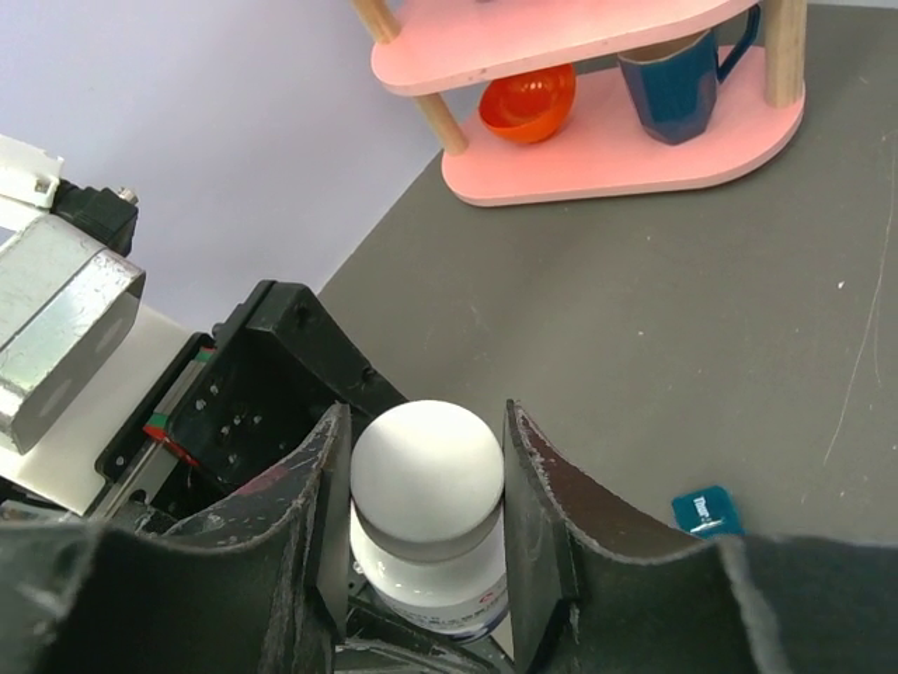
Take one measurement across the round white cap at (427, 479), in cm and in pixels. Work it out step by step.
True span ≈ 3.7 cm
Opposite edges: (427, 400), (427, 542)
Apparent span = 542 - 400 = 142 px
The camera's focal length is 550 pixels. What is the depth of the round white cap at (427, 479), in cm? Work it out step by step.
Distance from the camera = focal length · true span / apparent span = 550 · 3.7 / 142 = 14.3 cm
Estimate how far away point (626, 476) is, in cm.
45.6
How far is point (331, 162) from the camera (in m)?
0.728
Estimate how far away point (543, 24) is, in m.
0.467
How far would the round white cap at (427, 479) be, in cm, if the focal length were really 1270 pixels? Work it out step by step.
Distance from the camera = focal length · true span / apparent span = 1270 · 3.7 / 142 = 33.1 cm
